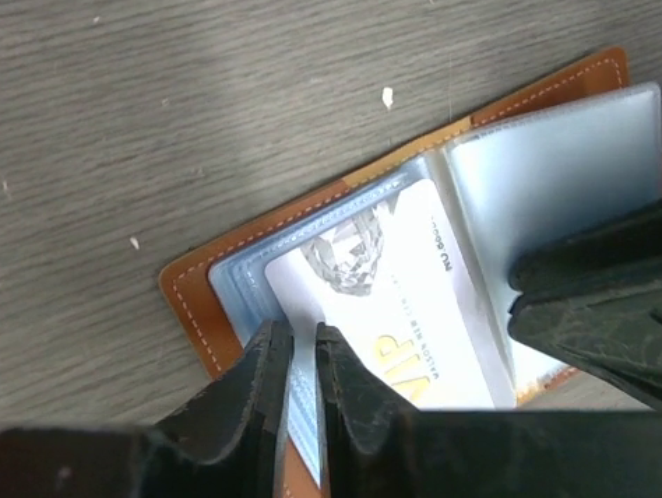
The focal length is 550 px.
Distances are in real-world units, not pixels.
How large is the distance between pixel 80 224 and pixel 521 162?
0.401 feet

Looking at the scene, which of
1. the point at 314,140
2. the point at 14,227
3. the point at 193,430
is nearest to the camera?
the point at 193,430

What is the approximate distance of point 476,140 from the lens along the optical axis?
0.524 ft

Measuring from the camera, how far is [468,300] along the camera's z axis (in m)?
0.170

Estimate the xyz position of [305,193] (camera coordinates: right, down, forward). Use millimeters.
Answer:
(-7, -15, 154)

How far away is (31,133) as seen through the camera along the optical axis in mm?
127

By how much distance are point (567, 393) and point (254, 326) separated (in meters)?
0.128

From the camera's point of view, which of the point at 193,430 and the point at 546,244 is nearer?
the point at 193,430

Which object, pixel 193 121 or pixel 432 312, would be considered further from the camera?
pixel 432 312

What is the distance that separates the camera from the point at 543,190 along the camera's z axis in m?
0.164

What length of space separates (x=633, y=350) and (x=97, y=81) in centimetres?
15.2

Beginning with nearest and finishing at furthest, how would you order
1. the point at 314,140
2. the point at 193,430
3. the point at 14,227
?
the point at 193,430 → the point at 14,227 → the point at 314,140

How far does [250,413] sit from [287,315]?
0.225 ft

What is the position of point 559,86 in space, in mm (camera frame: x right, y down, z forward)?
(71, -51, 175)

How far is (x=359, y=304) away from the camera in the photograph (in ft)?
0.518

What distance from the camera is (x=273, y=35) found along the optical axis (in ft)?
0.469

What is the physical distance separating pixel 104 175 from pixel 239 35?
1.93 inches

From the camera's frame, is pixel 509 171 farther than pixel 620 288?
Yes

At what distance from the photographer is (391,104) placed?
0.159 m

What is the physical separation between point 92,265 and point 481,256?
11.1 cm

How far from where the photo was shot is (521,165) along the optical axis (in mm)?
162

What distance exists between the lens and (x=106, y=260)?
0.455 ft

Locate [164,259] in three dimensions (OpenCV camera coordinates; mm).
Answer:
(-44, 3, 144)
